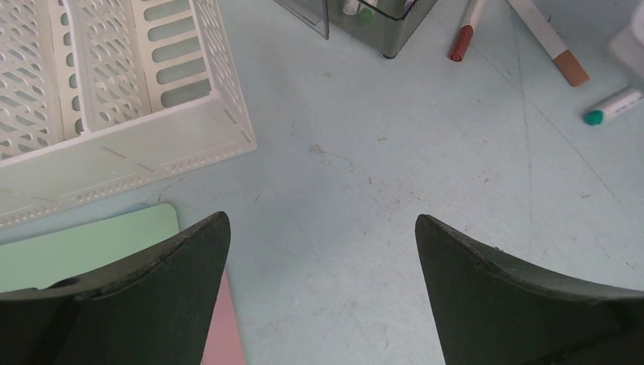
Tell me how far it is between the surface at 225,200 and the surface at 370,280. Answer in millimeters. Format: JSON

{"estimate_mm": 133}

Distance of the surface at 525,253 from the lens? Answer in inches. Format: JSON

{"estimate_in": 9.7}

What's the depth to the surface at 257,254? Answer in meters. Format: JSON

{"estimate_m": 0.258}

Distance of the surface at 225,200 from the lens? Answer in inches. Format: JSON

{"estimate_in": 10.6}

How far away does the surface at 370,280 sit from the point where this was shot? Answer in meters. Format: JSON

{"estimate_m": 0.249}

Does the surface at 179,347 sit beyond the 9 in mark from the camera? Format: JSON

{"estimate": false}

